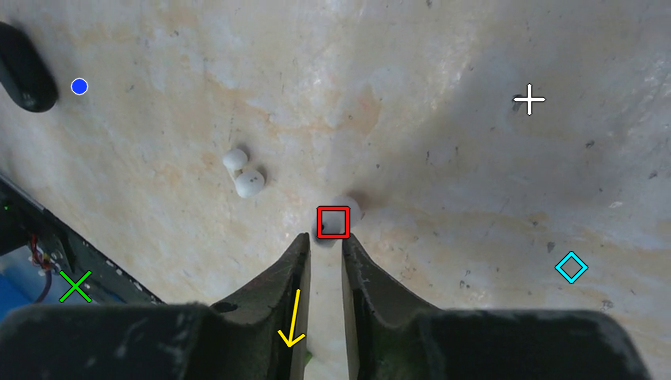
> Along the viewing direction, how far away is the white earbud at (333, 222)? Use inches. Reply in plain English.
6.0 in.
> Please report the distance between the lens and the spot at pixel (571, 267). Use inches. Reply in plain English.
Its depth is about 5.0 in.
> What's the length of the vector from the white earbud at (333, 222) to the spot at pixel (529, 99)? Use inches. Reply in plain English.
roughly 3.5 in
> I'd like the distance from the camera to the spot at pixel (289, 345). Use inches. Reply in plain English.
Estimated at 2.6 in.
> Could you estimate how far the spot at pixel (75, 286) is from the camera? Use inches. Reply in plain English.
Around 19.0 in.
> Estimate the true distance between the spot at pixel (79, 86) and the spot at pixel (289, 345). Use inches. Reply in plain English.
Straight line: 11.0 in.
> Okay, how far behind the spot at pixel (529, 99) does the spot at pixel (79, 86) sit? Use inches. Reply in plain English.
The spot at pixel (79, 86) is 5.5 in farther back.
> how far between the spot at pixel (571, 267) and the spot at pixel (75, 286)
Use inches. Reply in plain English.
Somewhere around 23.3 in.
